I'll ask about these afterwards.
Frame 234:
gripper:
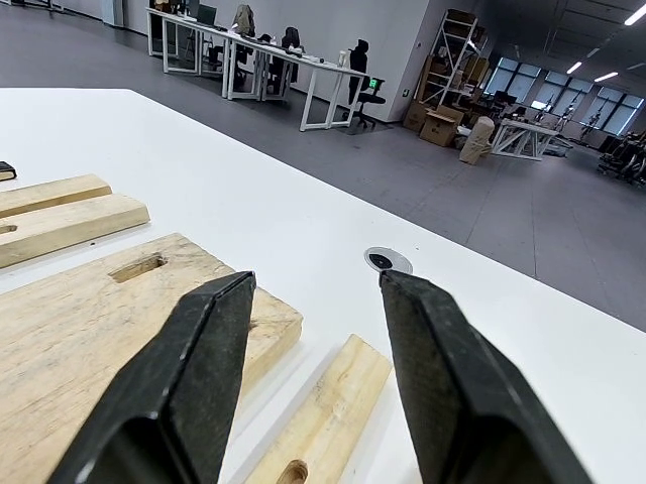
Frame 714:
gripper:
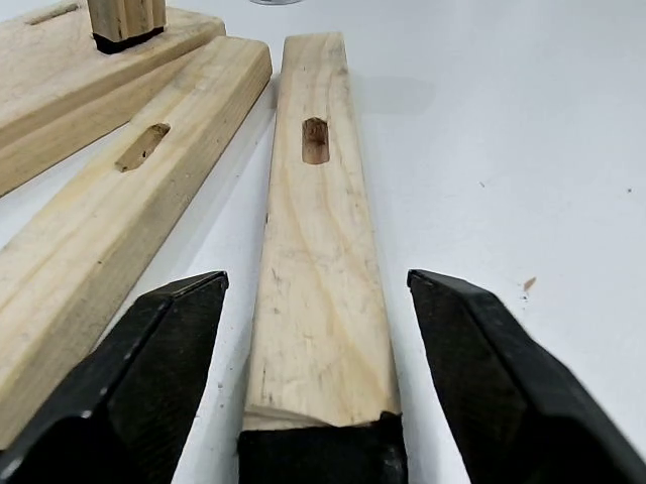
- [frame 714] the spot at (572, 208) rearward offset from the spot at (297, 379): 6 centimeters.
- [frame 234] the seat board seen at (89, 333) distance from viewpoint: 17 centimeters.
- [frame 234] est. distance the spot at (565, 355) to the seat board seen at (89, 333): 38 centimeters.
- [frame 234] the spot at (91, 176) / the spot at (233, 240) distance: 16 centimeters.
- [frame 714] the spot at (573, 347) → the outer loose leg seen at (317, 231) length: 9 centimeters.
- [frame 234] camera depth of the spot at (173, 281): 21 centimeters.
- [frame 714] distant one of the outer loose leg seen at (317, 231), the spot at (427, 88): The spot at (427, 88).
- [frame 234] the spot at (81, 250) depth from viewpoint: 25 centimeters.
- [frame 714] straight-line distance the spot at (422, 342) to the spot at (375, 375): 3 centimeters.
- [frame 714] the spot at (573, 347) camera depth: 10 centimeters.
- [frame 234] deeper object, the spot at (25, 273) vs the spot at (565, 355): The spot at (565, 355).
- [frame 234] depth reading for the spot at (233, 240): 31 centimeters.
